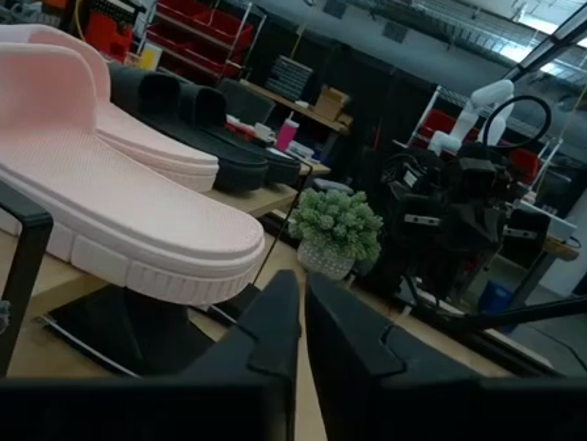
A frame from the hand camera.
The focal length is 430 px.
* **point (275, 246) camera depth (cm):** 75
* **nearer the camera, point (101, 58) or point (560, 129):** point (101, 58)
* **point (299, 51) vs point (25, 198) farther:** point (299, 51)
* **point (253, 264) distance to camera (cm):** 20
